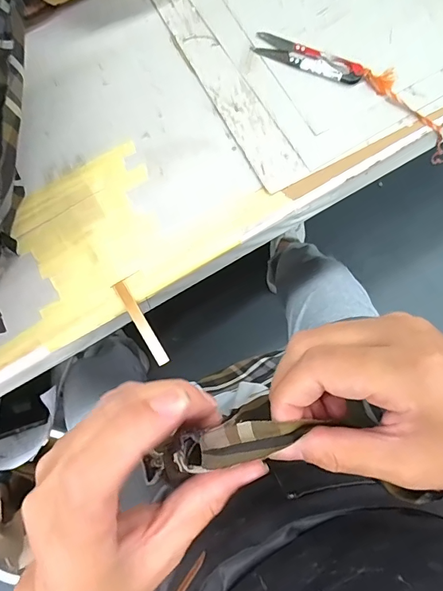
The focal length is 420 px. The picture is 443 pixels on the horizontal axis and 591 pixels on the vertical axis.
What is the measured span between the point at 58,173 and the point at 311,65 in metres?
0.25

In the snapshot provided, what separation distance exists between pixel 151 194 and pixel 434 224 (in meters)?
1.14

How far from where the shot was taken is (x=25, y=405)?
0.65 metres

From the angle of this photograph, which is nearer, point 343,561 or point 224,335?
point 343,561

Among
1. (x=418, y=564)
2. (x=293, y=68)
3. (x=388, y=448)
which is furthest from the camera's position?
(x=293, y=68)

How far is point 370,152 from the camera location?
38.3 cm

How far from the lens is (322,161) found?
14.86 inches

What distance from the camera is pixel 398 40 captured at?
0.40 m

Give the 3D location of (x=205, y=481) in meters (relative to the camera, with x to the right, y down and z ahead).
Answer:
(-0.007, 0.079, 0.180)

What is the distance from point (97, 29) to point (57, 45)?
0.04 meters

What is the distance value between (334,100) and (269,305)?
2.399 feet

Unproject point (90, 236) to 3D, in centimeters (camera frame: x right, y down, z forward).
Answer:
(-11.4, -5.1, 36.8)

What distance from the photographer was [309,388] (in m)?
0.18

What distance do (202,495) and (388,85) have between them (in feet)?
1.25

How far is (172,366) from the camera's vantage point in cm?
104.8

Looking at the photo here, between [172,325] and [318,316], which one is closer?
[318,316]

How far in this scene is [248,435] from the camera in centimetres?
18.2

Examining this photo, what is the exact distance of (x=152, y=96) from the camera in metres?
0.40

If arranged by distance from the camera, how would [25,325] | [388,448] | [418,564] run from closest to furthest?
[388,448]
[418,564]
[25,325]

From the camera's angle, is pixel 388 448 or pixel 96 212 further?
pixel 96 212

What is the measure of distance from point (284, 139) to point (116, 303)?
0.21 meters

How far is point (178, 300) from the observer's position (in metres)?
1.08

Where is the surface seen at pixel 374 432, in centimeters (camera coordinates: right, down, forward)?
(6.6, 5.9, 18.3)
